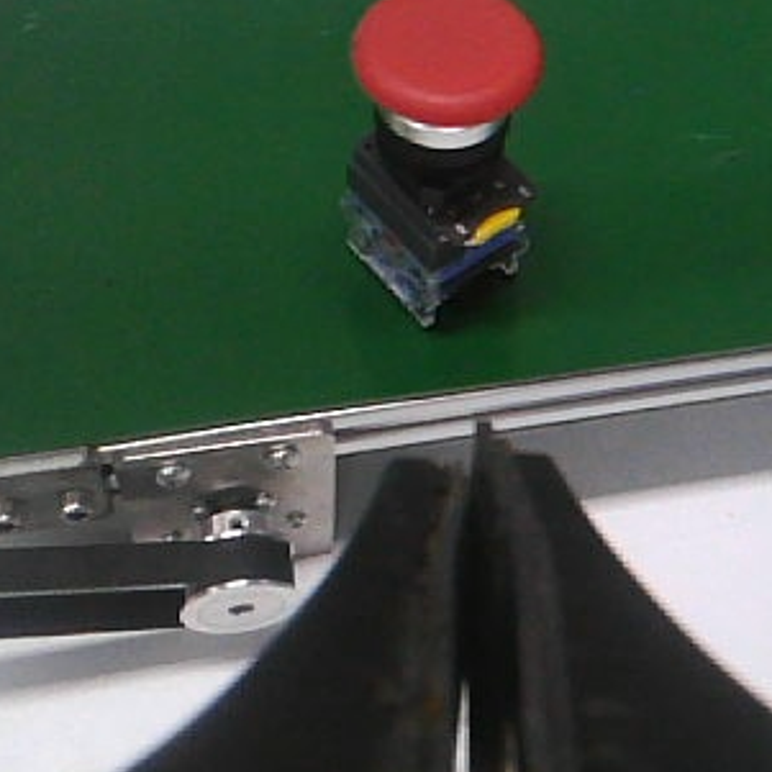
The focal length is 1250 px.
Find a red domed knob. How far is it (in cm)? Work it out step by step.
Location: (444, 52)
Edges: (352, 53), (542, 53)
Size in pixels = 542 - 352 = 190 px
Actual size ≈ 3.7 cm
Depth = focal length * actual size / size in pixels = 1250 * 3.7 / 190 = 24.3 cm
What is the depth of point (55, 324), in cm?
29.6
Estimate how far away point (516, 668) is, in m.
0.088
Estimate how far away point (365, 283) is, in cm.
30.7
